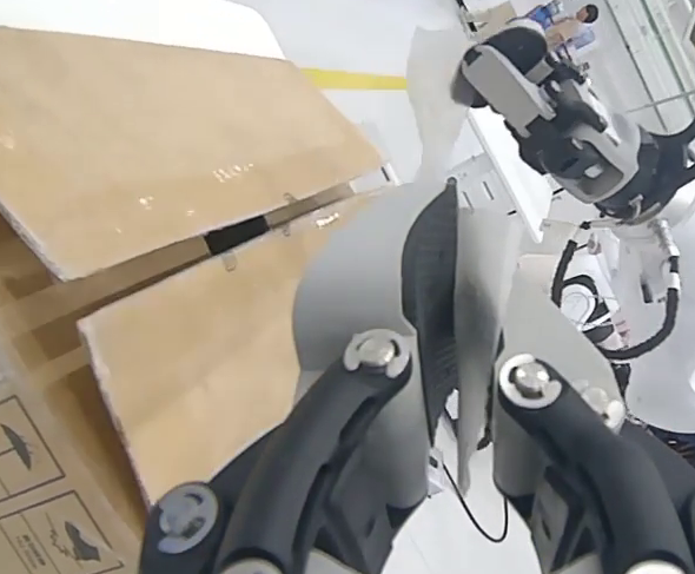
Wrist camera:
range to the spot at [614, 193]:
0.309 metres
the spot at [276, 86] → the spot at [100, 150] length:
0.190 metres
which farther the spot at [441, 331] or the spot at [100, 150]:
The spot at [100, 150]
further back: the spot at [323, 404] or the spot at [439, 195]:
The spot at [439, 195]
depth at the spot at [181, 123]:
0.289 metres
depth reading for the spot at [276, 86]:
0.399 metres
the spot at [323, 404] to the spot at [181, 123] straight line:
0.238 metres
